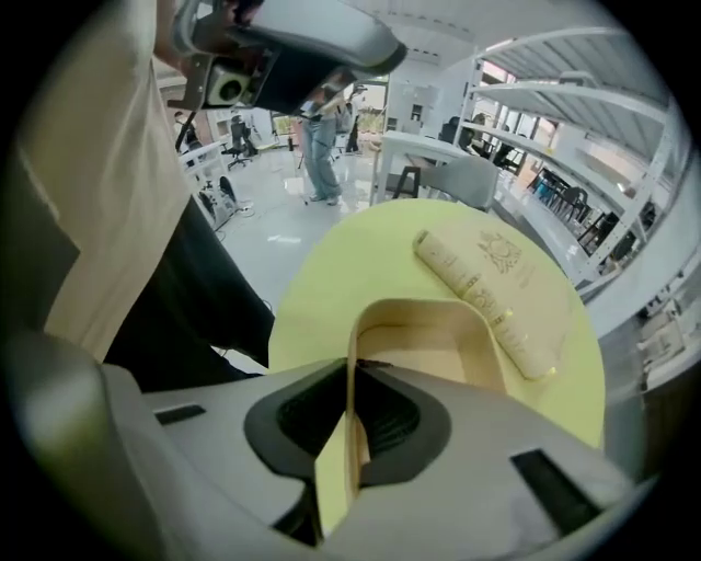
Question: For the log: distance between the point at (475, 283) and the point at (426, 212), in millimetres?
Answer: around 208 mm

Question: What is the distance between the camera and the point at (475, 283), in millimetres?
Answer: around 150 mm

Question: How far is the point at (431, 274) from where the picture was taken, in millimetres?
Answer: around 201 mm

